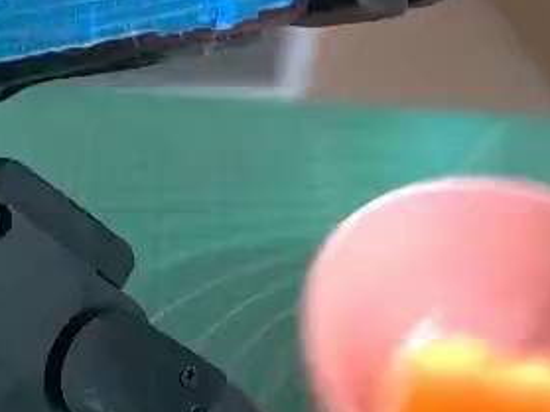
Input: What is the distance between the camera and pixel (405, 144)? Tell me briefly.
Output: Roughly 21.0 inches.
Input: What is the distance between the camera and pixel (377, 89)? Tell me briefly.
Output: Roughly 68.9 inches.
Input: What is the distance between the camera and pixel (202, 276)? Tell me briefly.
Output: Roughly 16.5 inches.
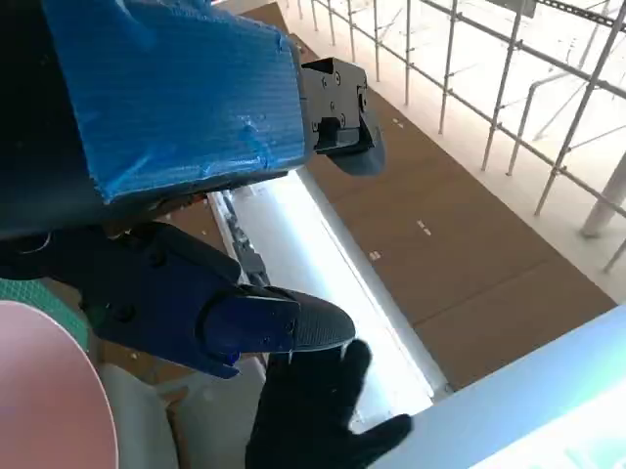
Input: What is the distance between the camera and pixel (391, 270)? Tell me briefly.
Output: Roughly 90.7 inches.
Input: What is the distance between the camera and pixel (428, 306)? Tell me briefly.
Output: Roughly 84.3 inches.
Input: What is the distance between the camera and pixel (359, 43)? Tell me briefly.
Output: Roughly 164.6 inches.
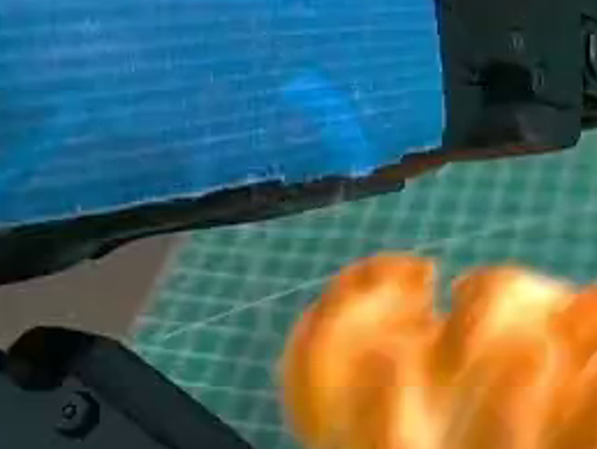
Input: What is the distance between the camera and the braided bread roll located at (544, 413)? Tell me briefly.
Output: Roughly 6.8 inches.
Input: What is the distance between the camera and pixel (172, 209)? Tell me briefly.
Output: Roughly 2.7 inches.
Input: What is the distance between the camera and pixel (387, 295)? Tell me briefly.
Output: Roughly 8.1 inches.
